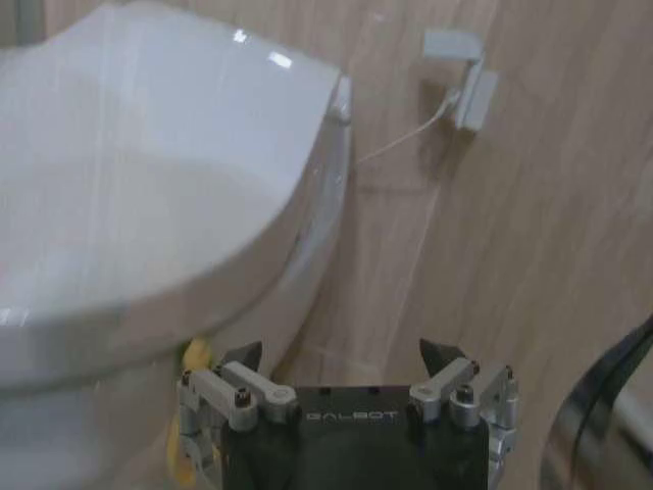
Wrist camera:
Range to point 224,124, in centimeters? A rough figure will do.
39
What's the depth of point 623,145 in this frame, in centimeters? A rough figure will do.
30
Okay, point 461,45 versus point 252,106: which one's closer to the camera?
point 252,106
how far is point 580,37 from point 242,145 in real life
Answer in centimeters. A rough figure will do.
43
